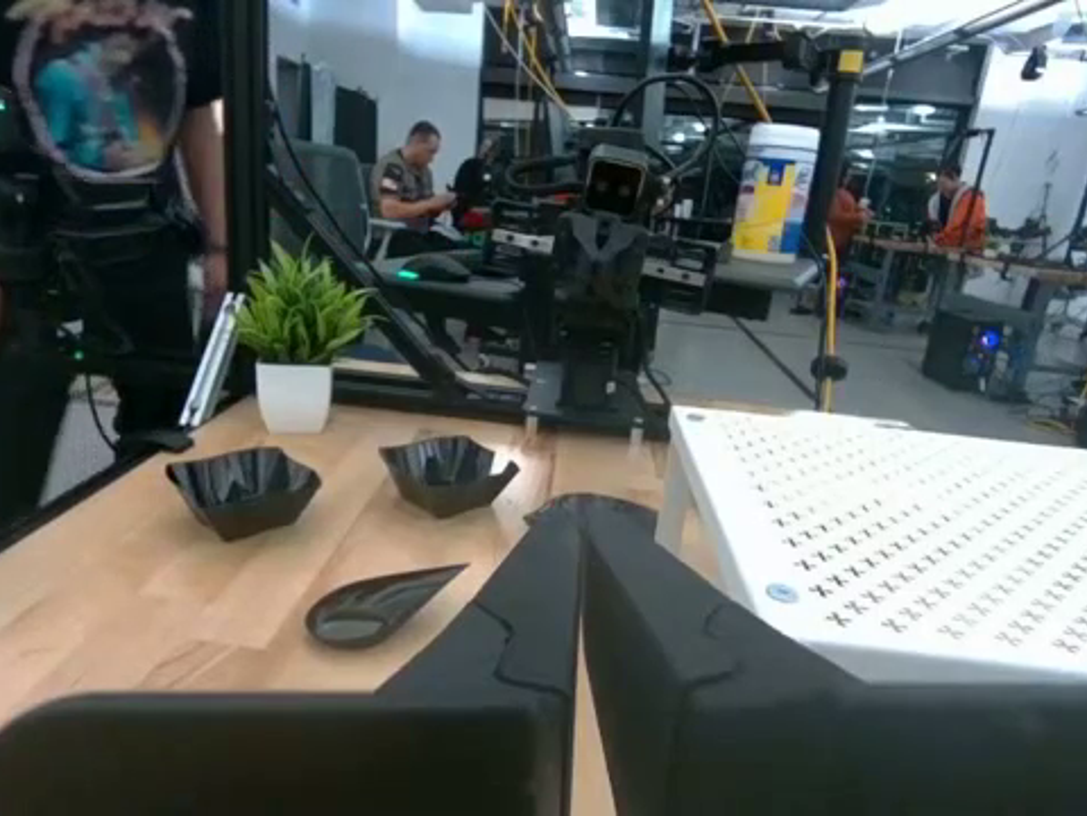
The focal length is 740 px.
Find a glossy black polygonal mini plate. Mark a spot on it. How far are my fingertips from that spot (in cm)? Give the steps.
Where the fingertips would meet: pixel (583, 538), depth ≈ 10.9 cm
Glossy black polygonal mini plate: pixel (250, 488), depth ≈ 50.0 cm
Ahead = object depth - fingertip depth = 50.0 - 10.9 = 39.1 cm
Right of the fingertips ≈ -18.8 cm
Down from the fingertips ≈ 3.3 cm
Straight-line distance = √(ahead² + right² + down²) = √(39.1² + (-18.8)² + 3.3²) = 43.5 cm
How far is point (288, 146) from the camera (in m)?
0.738
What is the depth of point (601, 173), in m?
0.597
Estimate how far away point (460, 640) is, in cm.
6.6
